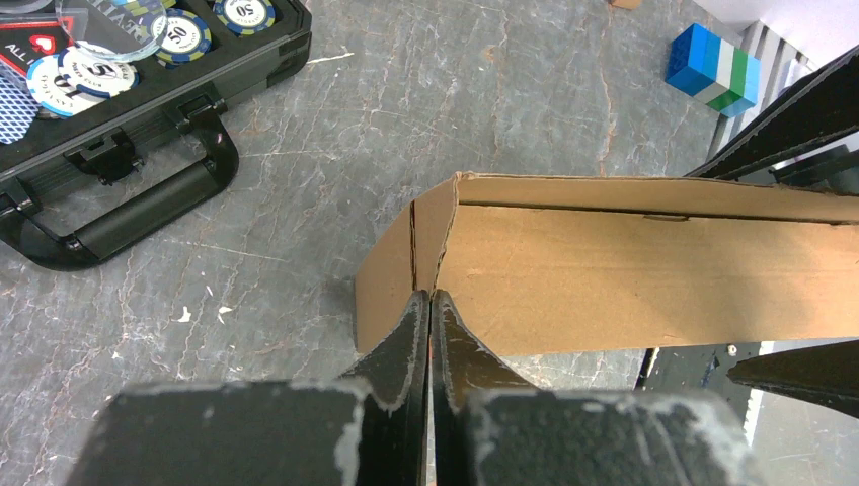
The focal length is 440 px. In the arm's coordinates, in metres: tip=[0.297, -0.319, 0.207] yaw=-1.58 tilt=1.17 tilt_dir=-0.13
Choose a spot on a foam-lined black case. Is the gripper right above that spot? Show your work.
Foam-lined black case: pixel (87, 146)
Where the gripper would land: (368, 336)
Offset right in the picture: about -0.176 m
Offset up in the picture: about 0.104 m
Picture right, in the arm's axes = (cos(yaw), sin(yaw)) = (cos(-1.58), sin(-1.58)) = (-0.009, -1.000)
Picture up, in the arm's axes = (-sin(yaw), cos(yaw)) = (1.000, -0.009)
Move = offset right * picture right + offset up * picture up = -0.176 * (-0.009, -1.000) + 0.104 * (1.000, -0.009) = (0.106, 0.175) m
Goal = tip + move = (0.297, -0.319) + (0.106, 0.175) = (0.403, -0.144) m
Length of the move = sqrt(0.106^2 + 0.175^2) = 0.205 m
Lined up (within 0.02 m)? 0.205 >= 0.02, so no
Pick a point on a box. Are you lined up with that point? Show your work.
Box: pixel (582, 263)
Where the gripper would land: (368, 336)
Offset right in the picture: about 0.069 m
Offset up in the picture: about 0.018 m
Picture right, in the arm's axes = (cos(yaw), sin(yaw)) = (cos(-1.58), sin(-1.58)) = (-0.009, -1.000)
Picture up, in the arm's axes = (-sin(yaw), cos(yaw)) = (1.000, -0.009)
Move = offset right * picture right + offset up * picture up = 0.069 * (-0.009, -1.000) + 0.018 * (1.000, -0.009) = (0.017, -0.069) m
Goal = tip + move = (0.297, -0.319) + (0.017, -0.069) = (0.314, -0.388) m
Length of the move = sqrt(0.017^2 + (-0.069)^2) = 0.071 m
Lined up (within 0.02 m)? 0.071 >= 0.02, so no
